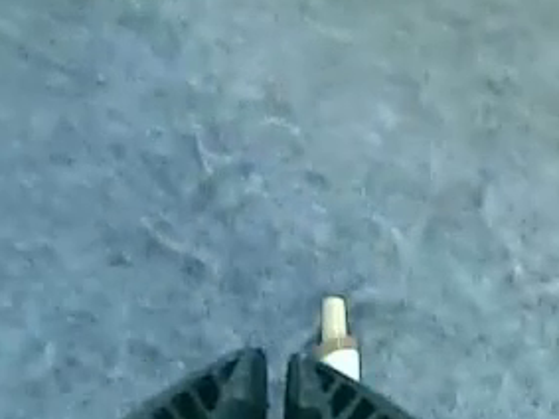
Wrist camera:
what is distance of the slim pen at (332, 325) to the camera

I'd say 0.212 metres.

More than 0.4 metres between the camera and the surface at (101, 358)? Reply YES or NO.

NO.

What distance is the surface at (362, 89) from the camera at?

The depth is 0.249 metres.

Range to the surface at (202, 184)?

About 0.236 metres from the camera.

